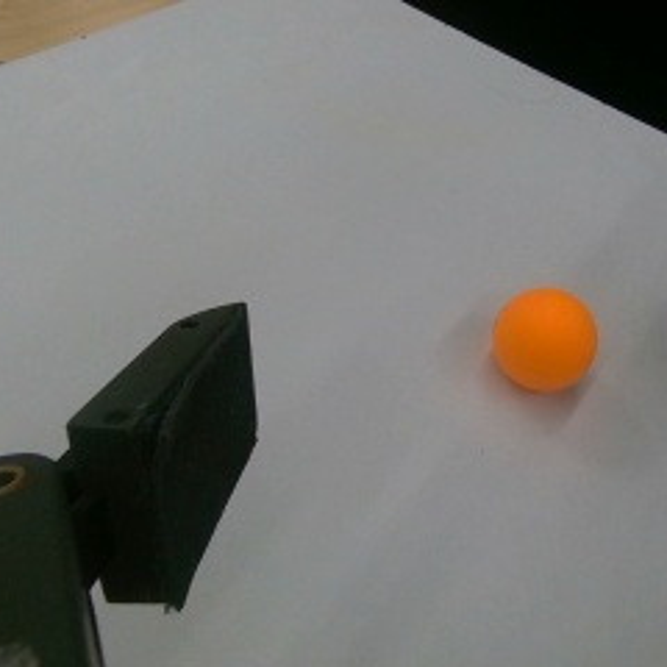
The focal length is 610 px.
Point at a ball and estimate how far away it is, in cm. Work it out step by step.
Pixel: (546, 340)
Endpoints: (546, 287), (546, 393)
Size in the image = 393 - 287 = 106 px
Real size ~ 4.0 cm
Depth = focal length * real size / size in the image = 610 * 4.0 / 106 = 23.0 cm
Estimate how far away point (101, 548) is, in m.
0.067
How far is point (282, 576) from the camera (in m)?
0.184
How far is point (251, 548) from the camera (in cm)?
18.7
